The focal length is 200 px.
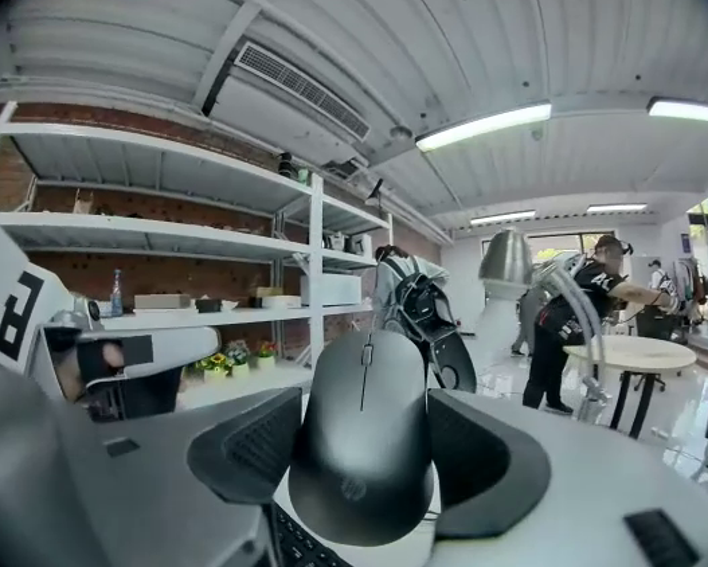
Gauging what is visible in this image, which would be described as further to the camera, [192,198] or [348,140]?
[348,140]

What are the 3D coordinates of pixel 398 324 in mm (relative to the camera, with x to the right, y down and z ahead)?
(257, 239, 1154)

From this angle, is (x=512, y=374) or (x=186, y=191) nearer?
(x=186, y=191)

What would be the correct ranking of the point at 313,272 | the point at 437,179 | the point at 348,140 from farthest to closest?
the point at 437,179 > the point at 348,140 > the point at 313,272

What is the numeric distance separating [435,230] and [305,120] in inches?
138.98

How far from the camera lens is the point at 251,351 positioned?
5.328 ft

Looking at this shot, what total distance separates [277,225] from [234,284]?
0.656 metres

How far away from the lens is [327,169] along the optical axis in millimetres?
2252

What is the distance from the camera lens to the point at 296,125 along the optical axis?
1.515 m

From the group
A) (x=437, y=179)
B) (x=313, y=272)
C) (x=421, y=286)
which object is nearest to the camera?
(x=421, y=286)

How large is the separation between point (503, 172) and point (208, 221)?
373.9 cm

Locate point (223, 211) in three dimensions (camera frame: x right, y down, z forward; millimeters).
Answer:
(-1076, -597, 1487)

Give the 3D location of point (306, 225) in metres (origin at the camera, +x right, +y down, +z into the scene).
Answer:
(-0.497, -0.616, 2.086)

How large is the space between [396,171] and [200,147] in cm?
248.5

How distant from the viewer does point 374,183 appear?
8.329 feet

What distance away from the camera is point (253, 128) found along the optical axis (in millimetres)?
1480

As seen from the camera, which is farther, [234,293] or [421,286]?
[234,293]

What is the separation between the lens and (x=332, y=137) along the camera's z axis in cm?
169.5

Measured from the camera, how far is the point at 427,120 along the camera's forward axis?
1751 millimetres

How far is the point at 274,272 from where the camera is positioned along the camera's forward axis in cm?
177.5

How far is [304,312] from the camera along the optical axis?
1.305 metres

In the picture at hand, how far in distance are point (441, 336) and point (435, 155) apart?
2.452m

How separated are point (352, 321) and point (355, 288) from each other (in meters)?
0.796
